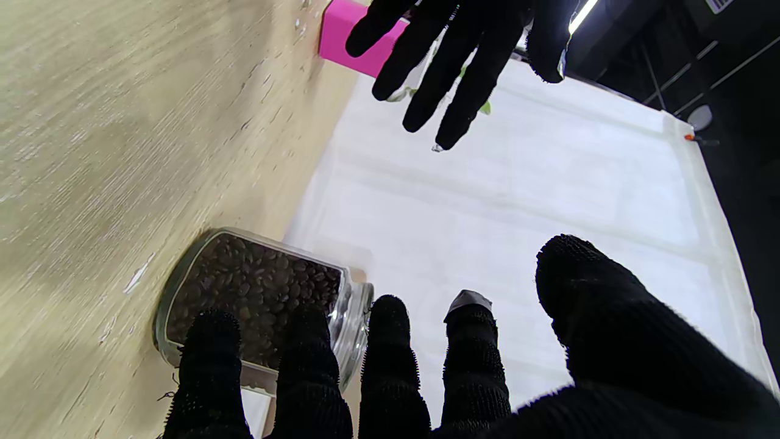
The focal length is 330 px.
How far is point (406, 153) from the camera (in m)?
0.84
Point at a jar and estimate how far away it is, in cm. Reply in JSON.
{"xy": [242, 275], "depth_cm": 25.2}
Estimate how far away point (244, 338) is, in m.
0.24
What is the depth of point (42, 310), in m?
0.13
